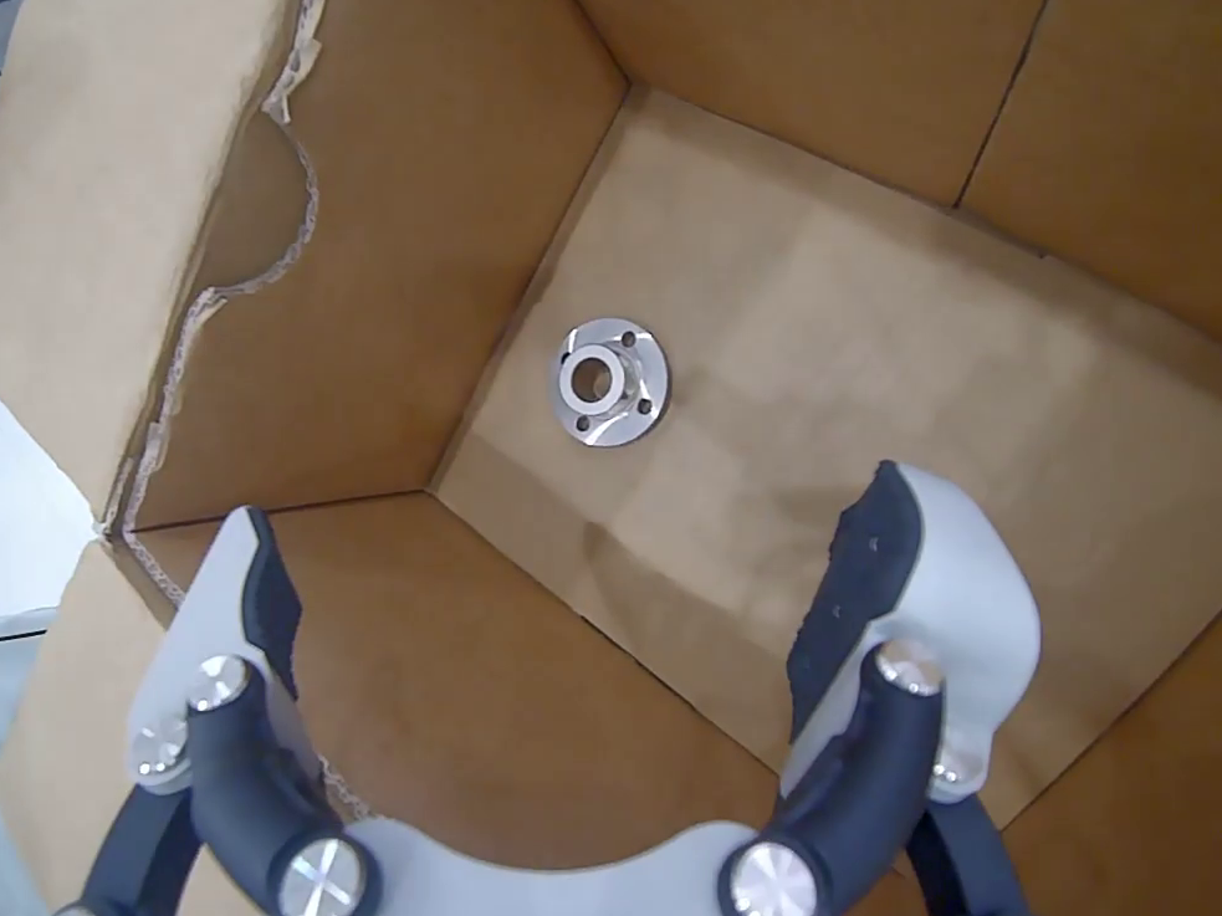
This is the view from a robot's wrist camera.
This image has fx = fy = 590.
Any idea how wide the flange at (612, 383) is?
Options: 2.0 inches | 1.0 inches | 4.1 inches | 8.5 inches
2.0 inches
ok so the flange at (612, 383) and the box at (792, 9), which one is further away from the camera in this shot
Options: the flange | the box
the flange
